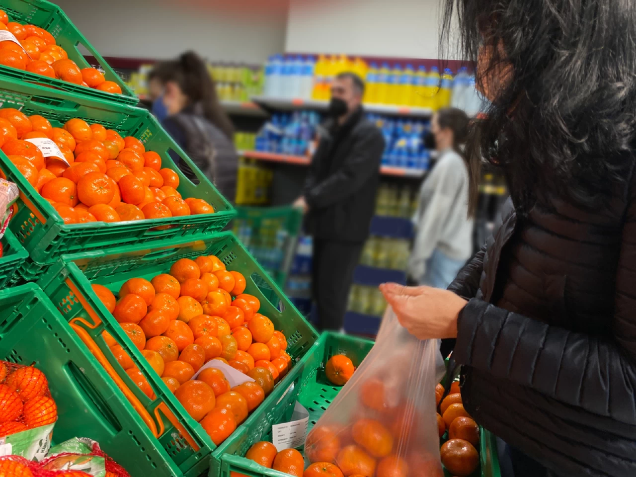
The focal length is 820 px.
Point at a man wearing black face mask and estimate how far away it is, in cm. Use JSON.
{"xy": [341, 197], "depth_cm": 475.9}
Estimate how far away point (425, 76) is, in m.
5.38
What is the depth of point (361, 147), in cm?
470.6
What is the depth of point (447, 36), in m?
2.33
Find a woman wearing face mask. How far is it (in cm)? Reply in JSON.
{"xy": [444, 206], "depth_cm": 482.0}
